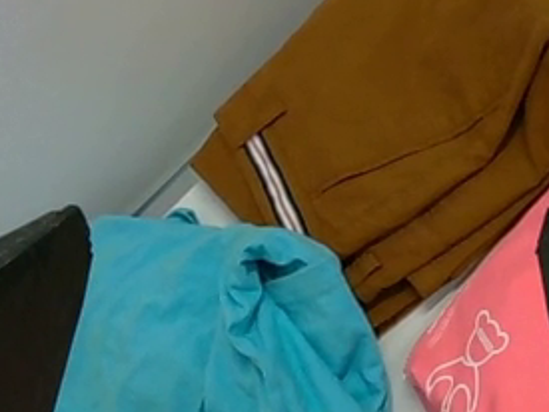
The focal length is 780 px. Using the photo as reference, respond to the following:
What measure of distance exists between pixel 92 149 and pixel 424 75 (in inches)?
11.92

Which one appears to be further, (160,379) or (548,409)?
(160,379)

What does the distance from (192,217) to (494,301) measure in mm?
288

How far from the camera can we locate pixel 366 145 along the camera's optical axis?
55.6 cm

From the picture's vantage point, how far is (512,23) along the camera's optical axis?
0.49 meters

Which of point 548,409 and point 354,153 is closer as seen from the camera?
point 548,409

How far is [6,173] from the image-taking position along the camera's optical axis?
2.198 ft

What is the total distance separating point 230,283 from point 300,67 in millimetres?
185

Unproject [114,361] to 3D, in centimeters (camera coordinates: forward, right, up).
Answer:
(60.7, -11.7, -11.4)

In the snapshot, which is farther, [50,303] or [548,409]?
[548,409]

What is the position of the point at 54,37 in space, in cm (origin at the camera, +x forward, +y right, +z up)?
(61.2, -16.9, 13.1)

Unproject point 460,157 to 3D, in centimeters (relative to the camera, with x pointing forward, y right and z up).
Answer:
(52.2, 12.6, 3.3)

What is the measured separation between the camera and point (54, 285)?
0.14m

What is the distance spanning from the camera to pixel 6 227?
2.311ft

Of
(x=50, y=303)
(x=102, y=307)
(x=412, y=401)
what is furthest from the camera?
(x=102, y=307)

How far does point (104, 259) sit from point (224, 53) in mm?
203

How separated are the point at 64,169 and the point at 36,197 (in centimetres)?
3.5

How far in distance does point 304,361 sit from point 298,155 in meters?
0.15

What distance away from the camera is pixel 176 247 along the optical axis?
626 mm

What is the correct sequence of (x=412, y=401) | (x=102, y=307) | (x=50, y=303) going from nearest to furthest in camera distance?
(x=50, y=303) → (x=412, y=401) → (x=102, y=307)

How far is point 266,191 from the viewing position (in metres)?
0.59

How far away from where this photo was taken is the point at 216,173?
62.8cm

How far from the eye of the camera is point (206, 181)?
63.6cm
